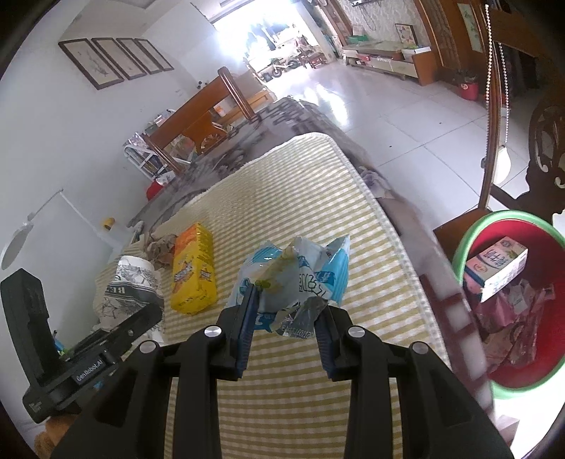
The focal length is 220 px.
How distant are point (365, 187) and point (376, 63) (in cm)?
307.9

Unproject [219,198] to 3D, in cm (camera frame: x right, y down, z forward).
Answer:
(-12.2, -7.5, 40.0)

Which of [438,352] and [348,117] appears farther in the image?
[348,117]

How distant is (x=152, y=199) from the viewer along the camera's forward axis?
0.774m

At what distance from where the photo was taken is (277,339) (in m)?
0.187

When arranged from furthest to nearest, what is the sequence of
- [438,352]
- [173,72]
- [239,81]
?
[239,81]
[173,72]
[438,352]

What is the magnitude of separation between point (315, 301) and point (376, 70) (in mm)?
3363

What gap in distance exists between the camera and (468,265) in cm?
21.1

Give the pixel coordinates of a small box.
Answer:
(494, 268)

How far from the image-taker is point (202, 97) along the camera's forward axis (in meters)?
0.606

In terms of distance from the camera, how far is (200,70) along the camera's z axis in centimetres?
253.1

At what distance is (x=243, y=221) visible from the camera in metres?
0.315

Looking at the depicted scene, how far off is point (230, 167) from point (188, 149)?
3.518 ft

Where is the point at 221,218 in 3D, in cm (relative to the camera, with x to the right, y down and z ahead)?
(-10.3, -3.2, 35.5)

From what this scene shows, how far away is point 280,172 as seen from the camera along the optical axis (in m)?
0.337

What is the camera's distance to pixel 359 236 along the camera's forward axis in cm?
20.2

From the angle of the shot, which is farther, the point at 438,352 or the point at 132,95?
the point at 132,95

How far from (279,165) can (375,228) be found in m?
0.216
